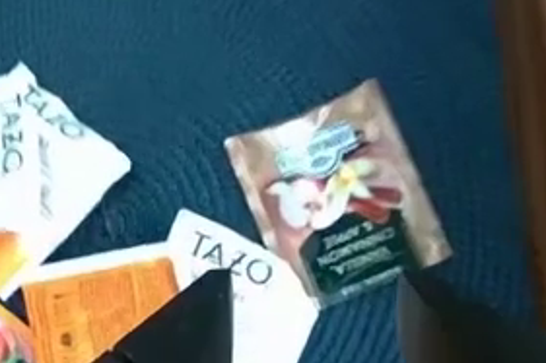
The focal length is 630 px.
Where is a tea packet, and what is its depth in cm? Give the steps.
Position in the image: (339, 202)
Edge pixels: (303, 116), (373, 284)
Size in the image = sqrt((373 - 303)^2 + (284 - 116)^2) = 182 px
Real size: about 7.3 cm
Distance from the camera = focal length * real size / size in the image = 630 * 7.3 / 182 = 25.3 cm
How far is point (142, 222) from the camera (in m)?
0.264
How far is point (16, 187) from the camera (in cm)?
25.4
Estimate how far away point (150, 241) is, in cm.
26.2
